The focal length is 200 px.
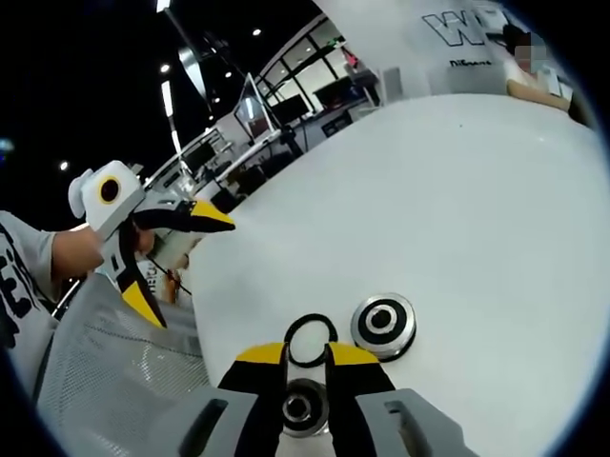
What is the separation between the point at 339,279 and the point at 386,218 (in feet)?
0.281

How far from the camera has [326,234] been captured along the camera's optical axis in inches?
9.35

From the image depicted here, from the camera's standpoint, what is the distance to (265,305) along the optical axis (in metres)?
0.200

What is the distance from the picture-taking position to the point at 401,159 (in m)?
0.285

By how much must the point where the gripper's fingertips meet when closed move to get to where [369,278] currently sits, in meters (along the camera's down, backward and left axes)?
(-0.032, -0.036, -0.048)

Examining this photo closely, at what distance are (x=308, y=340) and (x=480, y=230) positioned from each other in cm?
17.5

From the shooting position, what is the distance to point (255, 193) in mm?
554

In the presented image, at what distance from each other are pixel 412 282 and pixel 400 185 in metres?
0.149

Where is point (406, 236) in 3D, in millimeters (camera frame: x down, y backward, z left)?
(-6, -172, -93)

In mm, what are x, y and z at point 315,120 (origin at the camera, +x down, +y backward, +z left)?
(-1106, -1577, -72)

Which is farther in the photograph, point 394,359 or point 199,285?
point 199,285

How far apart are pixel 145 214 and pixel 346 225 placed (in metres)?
0.234

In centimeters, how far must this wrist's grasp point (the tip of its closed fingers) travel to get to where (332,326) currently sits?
2.4

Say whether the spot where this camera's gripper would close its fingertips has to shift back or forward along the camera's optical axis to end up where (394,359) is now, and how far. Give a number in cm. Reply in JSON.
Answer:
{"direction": "back", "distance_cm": 2.2}

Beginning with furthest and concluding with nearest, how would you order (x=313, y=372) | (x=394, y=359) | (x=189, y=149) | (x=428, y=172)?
1. (x=189, y=149)
2. (x=428, y=172)
3. (x=313, y=372)
4. (x=394, y=359)

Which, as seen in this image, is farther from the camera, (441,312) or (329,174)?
(329,174)

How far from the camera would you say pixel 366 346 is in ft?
0.345

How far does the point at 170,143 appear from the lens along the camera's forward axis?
2.839 metres

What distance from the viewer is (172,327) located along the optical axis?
239mm

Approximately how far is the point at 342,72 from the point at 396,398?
318.0 centimetres

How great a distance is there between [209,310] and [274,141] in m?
0.508

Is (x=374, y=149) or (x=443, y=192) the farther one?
(x=374, y=149)

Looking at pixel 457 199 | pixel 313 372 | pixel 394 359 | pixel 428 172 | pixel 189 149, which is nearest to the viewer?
pixel 394 359

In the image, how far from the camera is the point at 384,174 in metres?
0.274

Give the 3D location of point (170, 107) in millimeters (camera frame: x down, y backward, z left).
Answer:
(-1751, -1696, 1759)

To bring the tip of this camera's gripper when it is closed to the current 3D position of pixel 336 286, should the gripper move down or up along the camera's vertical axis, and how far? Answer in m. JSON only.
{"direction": "up", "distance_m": 0.024}

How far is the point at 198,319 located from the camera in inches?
9.48
